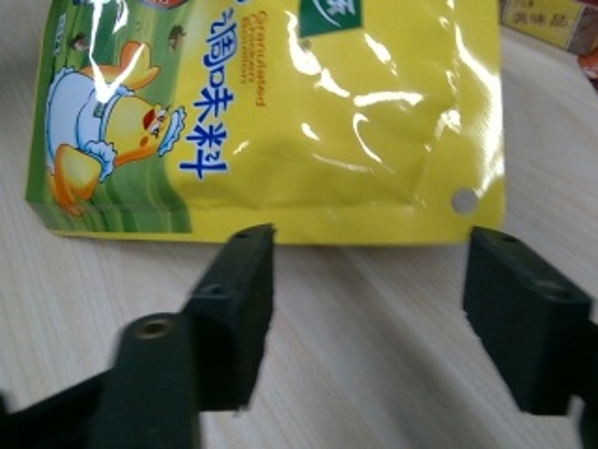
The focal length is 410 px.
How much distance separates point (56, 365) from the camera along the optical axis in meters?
0.17

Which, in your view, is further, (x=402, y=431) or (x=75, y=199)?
(x=75, y=199)

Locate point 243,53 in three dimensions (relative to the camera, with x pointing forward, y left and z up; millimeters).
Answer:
(127, 17, 53)

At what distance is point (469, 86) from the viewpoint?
0.329ft

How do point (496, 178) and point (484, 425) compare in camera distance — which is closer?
point (496, 178)

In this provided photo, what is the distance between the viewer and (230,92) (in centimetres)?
13.5

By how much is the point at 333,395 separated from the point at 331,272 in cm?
4.5

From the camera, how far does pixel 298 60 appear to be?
113 millimetres

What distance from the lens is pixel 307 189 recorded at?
0.11 m

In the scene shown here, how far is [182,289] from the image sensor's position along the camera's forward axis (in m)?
0.17

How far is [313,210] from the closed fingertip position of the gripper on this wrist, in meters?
0.02

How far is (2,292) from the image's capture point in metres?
0.19

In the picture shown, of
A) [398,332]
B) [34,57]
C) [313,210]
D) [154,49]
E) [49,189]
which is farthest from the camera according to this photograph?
[34,57]

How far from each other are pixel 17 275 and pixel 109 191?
0.07 meters

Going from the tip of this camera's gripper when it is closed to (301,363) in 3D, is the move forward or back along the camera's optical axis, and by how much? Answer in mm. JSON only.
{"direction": "forward", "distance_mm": 31}

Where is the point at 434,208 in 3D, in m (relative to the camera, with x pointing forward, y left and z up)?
(0.100, -0.034, 0.004)

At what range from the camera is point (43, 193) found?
186 mm

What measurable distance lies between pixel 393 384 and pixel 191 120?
11.1 cm

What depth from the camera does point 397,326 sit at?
141mm

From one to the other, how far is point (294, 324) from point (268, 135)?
73 mm

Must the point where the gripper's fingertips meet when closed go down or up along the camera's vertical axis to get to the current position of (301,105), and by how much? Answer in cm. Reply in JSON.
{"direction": "up", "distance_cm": 3.9}

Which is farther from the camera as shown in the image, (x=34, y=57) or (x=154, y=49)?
(x=34, y=57)

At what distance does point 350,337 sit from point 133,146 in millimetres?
107

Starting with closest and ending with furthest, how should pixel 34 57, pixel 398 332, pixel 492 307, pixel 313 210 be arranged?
pixel 492 307 → pixel 313 210 → pixel 398 332 → pixel 34 57

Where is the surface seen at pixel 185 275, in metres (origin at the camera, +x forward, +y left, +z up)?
(0.172, 0.046, -0.021)

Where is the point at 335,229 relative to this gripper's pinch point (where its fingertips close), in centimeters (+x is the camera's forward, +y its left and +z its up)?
(0.3, 0.7, 0.5)
